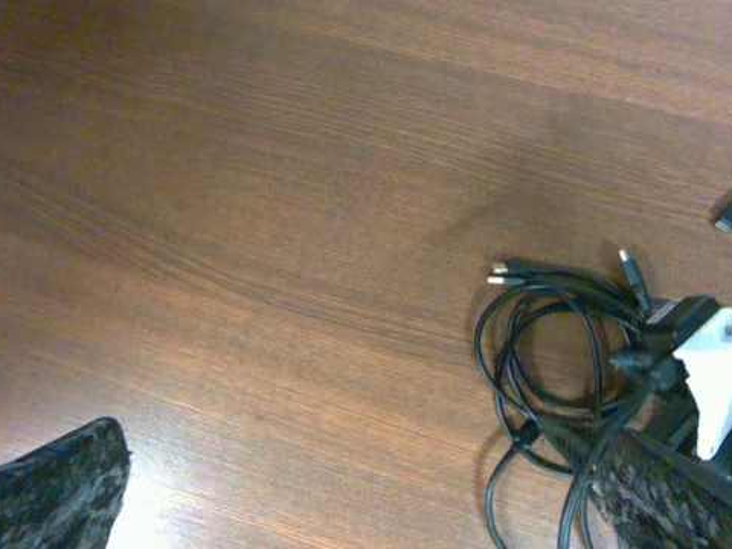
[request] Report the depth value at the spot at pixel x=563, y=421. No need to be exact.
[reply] 40 cm
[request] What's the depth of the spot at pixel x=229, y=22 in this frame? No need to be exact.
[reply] 51 cm
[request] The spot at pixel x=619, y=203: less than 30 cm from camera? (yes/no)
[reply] no
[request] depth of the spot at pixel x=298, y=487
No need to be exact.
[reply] 42 cm
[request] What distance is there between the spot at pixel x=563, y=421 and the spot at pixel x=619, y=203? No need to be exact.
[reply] 20 cm
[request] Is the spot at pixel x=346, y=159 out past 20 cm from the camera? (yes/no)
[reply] yes
